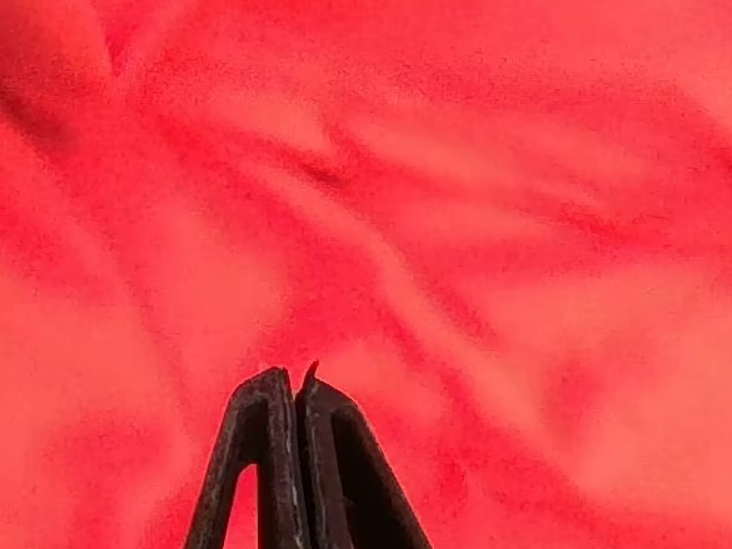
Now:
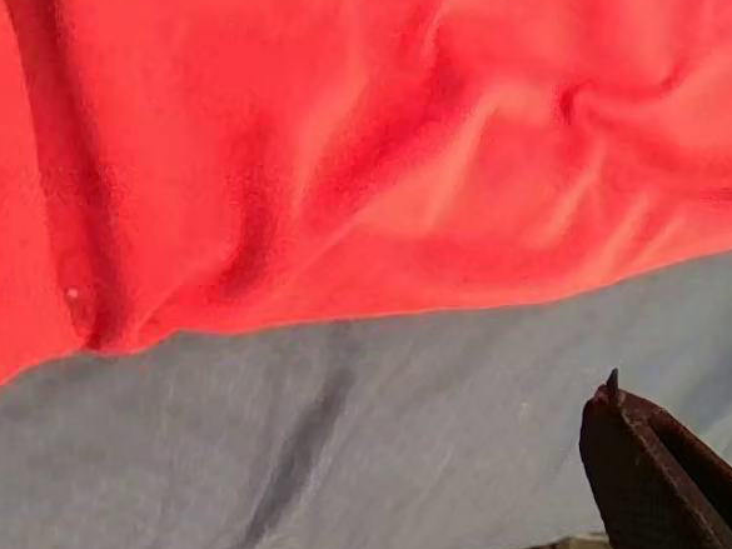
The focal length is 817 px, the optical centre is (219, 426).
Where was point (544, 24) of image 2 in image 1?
[402, 401]
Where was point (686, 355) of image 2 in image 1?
out of view
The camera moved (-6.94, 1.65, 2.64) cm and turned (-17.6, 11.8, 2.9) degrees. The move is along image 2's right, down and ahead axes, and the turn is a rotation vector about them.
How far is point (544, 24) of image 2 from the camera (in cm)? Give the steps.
Same point in image 1: (402, 401)
Lens distortion: small
With the camera's turn undone = (402, 401) rotated by (17.6, -11.8, -2.9) degrees = (227, 137)
Disparity in x = 227 − 544 = -317 px
Pixels from centre = 227 − 219 = 8 px
Depth = (focal length × move right − pixels from centre × move ahead) / disparity = (817 × (-6.94) − 8 × 2.64) / (-317) = (-5669.98 − 21.12) / (-317) = -5691.1 / (-317) = 18.0 cm
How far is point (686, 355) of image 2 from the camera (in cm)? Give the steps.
Same point in image 1: out of view, so can't triangulate
Depth by eye ≈ 31.0 cm
